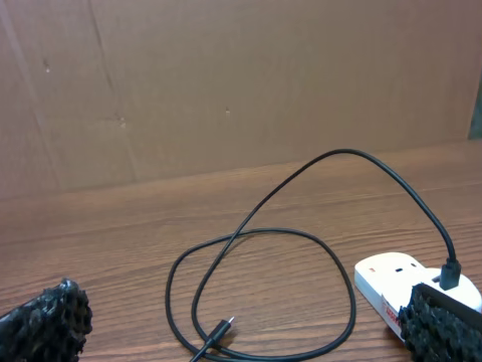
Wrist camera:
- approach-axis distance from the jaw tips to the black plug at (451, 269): 12 centimeters
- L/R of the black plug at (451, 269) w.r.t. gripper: right
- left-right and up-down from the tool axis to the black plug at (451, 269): 15 centimeters right, then 9 centimeters down
